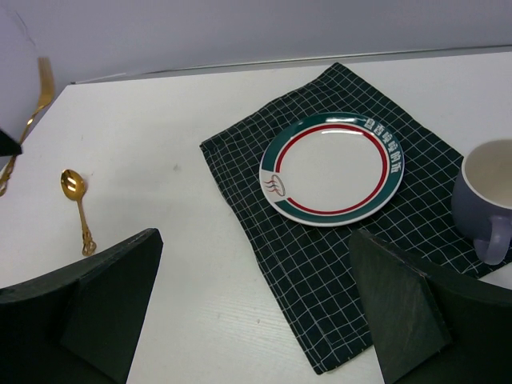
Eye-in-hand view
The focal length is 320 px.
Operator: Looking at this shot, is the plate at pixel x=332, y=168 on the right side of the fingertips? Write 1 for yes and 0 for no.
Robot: 1
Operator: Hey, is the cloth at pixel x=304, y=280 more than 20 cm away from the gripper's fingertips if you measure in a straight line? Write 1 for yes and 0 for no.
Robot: 1
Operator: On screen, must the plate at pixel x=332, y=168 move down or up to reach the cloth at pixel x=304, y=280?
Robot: Down.
